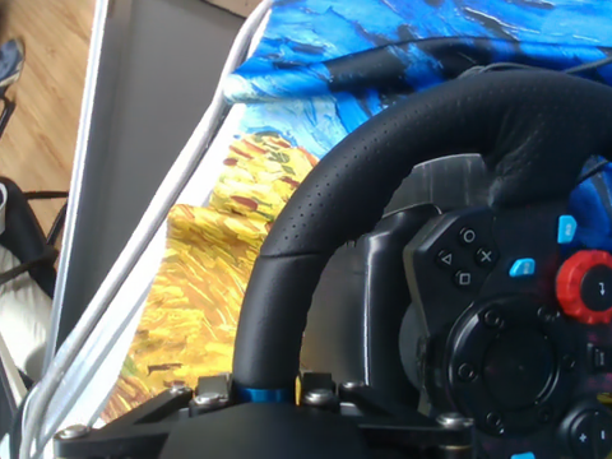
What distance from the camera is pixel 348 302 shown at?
0.353 metres

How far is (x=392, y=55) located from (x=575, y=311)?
9.75 inches

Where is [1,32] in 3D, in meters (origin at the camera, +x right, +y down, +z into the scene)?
(-1.223, -0.793, 2.260)

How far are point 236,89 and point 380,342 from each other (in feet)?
0.935

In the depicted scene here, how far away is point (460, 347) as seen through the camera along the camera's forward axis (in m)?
0.272

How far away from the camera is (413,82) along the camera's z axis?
1.487ft

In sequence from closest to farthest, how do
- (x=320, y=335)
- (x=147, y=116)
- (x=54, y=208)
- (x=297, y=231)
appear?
(x=297, y=231) → (x=320, y=335) → (x=147, y=116) → (x=54, y=208)

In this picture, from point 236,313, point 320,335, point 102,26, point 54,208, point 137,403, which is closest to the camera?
point 320,335

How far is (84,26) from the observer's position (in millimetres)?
2008

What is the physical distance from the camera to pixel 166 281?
61.3 cm

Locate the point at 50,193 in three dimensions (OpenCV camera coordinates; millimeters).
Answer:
(-870, -124, 1919)

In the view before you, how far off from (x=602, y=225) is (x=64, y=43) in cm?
210.8

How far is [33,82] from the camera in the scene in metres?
2.176

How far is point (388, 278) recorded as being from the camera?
1.079 feet

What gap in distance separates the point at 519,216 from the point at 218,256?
351 mm

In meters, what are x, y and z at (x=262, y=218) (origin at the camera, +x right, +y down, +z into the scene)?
(-0.041, -0.010, 0.538)

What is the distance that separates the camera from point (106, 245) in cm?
80.5

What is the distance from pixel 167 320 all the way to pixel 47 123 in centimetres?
180.2

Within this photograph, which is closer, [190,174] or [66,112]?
[190,174]

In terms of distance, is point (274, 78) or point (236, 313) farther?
point (236, 313)

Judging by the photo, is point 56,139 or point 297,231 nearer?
point 297,231

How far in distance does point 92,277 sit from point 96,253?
0.035 meters

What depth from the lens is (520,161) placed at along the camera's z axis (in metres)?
0.266
